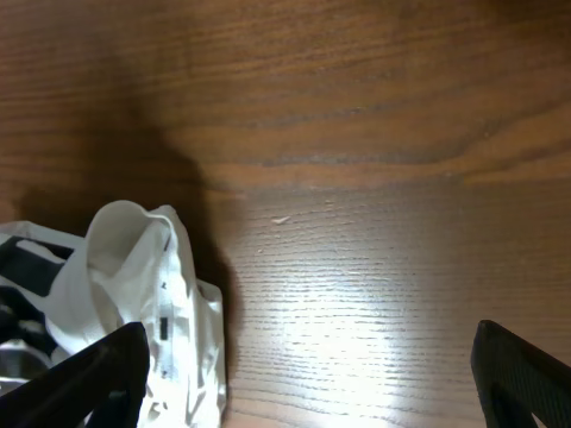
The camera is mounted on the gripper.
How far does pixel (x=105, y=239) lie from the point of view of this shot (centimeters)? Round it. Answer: 24 centimeters.
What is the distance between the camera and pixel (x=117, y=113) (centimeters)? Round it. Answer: 28 centimeters.
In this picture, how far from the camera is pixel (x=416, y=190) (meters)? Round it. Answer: 0.23 meters.
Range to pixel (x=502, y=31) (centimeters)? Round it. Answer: 20 centimeters.
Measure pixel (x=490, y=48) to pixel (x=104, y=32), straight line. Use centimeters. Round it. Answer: 25 centimeters.
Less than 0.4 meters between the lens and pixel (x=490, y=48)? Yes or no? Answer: Yes.
